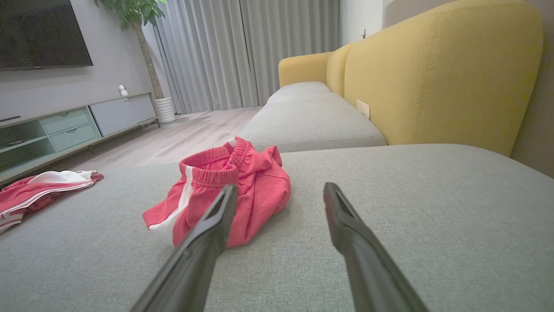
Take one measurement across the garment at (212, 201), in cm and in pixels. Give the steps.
True size ≈ 18.0 cm
Edges: (148, 228), (285, 172)
Size in pixels = √((285 - 148)² + (228 - 172)²) = 148 px
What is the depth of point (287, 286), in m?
0.204
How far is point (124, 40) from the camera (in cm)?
289.9
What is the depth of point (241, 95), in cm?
392.3
